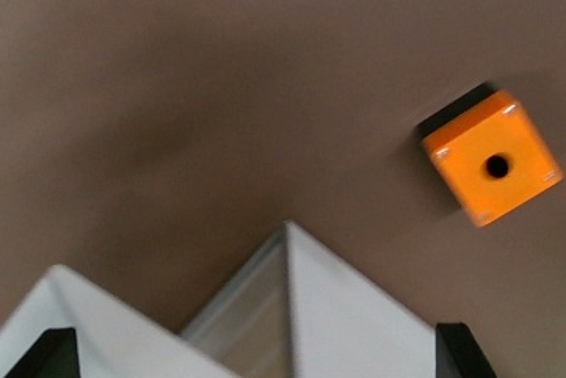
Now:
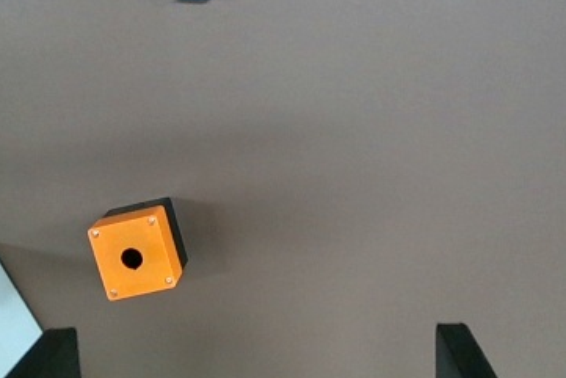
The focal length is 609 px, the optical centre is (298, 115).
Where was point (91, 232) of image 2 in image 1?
[438, 154]
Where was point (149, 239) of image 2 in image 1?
[513, 135]
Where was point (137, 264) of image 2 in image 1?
[505, 170]
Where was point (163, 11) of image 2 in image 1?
out of view
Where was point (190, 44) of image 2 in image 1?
out of view
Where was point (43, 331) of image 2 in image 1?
[382, 292]
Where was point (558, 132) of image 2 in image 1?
out of view
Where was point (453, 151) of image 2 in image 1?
out of view
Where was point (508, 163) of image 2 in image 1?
out of view
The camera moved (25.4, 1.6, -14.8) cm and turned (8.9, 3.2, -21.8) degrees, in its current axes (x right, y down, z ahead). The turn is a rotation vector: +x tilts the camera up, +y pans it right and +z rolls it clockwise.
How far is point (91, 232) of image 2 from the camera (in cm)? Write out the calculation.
Match in image 1: (438, 154)
Lens distortion: small
With the camera's turn undone = (438, 154) rotated by (-8.9, -3.2, 21.8) degrees = (364, 292)
Disparity in x = 364 - 91 = 273 px
Pixels from centre = 364 - 298 = 66 px
Depth = (focal length × move right - pixels from centre × move ahead) / disparity = (609 × 25.4 - 66 × (-14.8)) / 273 = (15468.6 - (-976.8)) / 273 = 16445.4 / 273 = 60.2 cm
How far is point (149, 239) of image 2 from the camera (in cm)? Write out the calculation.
Match in image 1: (513, 135)
Lens distortion: small
With the camera's turn undone = (513, 135) rotated by (-8.9, -3.2, 21.8) degrees = (441, 301)
Disparity in x = 441 - 149 = 292 px
Pixels from centre = 441 - 298 = 143 px
Depth = (focal length × move right - pixels from centre × move ahead) / disparity = (609 × 25.4 - 143 × (-14.8)) / 292 = (15468.6 - (-2116.4)) / 292 = 17585 / 292 = 60.2 cm
